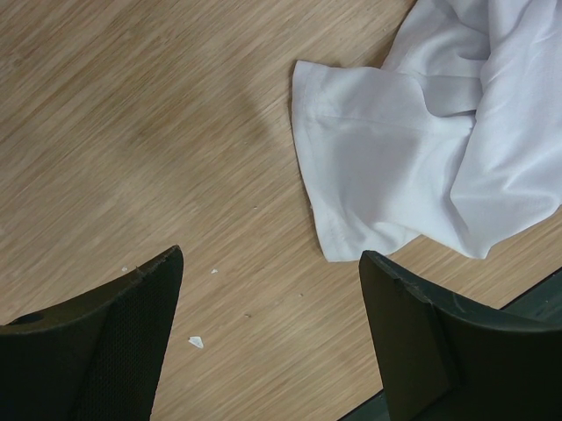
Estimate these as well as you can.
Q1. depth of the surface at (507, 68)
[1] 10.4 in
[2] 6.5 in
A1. 2

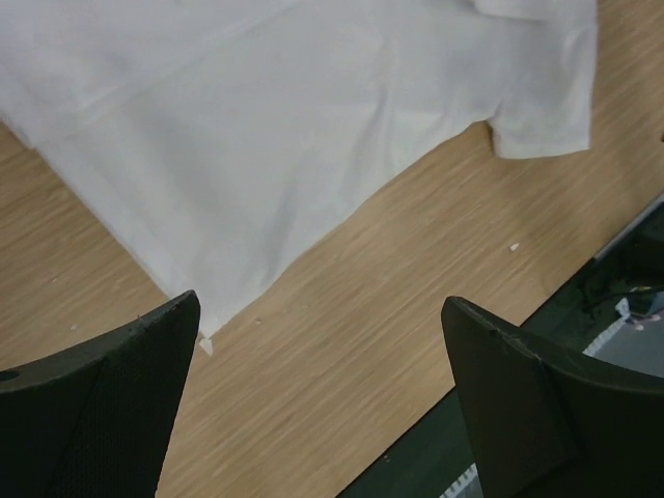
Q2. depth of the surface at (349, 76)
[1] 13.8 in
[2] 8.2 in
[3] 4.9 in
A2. 1

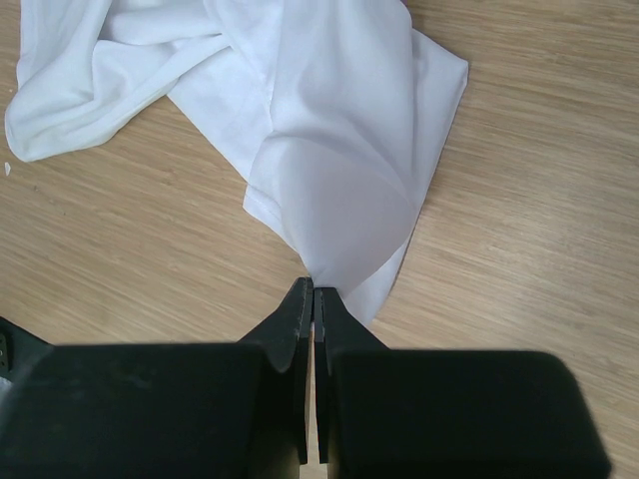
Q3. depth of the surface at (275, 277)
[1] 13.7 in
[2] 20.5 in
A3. 1

